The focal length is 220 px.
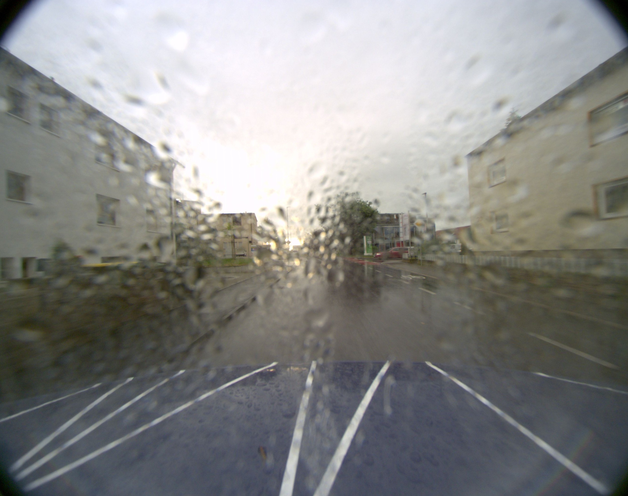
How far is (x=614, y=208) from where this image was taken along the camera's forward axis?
27.1 feet

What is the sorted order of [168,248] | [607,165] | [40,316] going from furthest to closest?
[168,248], [607,165], [40,316]

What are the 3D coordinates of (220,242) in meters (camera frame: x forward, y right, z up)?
(56.62, -24.36, 2.13)

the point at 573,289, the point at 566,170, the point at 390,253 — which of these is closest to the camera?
the point at 573,289

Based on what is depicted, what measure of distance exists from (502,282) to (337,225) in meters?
27.4

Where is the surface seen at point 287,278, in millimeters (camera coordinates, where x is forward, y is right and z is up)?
(12286, -1543, -1562)

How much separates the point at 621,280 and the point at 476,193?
10561 millimetres

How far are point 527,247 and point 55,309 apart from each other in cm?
1647

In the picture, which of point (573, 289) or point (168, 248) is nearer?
point (573, 289)

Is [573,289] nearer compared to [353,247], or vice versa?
[573,289]

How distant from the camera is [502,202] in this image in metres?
12.5

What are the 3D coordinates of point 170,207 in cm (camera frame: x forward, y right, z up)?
(1378, -904, 271)

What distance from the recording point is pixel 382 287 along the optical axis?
813 cm

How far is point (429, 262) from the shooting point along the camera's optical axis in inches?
534

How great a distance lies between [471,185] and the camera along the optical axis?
593 inches

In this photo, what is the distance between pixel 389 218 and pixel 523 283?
4231 cm

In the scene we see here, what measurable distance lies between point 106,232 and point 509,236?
65.9ft

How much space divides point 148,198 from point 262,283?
8.34 m

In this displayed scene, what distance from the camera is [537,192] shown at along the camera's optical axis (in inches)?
413

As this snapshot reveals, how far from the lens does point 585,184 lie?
28.1 feet

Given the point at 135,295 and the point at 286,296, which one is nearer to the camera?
the point at 135,295

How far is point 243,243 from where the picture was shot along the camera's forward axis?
57417 mm

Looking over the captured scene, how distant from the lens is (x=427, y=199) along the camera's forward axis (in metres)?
20.3
